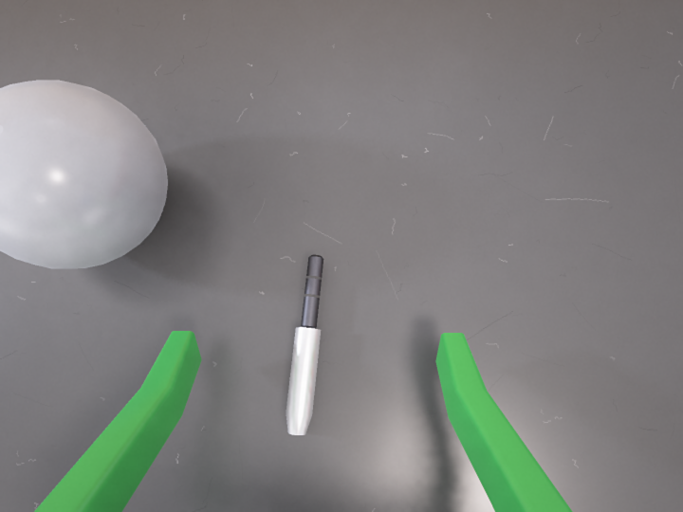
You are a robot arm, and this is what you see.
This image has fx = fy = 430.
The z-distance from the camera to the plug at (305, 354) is 16.4 centimeters.
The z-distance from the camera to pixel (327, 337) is 17.5 centimeters.
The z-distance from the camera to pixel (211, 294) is 18.0 centimeters.
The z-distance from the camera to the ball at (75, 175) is 13.0 centimeters.
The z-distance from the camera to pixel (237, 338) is 17.6 centimeters.
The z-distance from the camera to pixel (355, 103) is 20.1 centimeters.
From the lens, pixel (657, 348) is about 17.2 centimeters away.
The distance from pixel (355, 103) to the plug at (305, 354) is 11.7 centimeters.
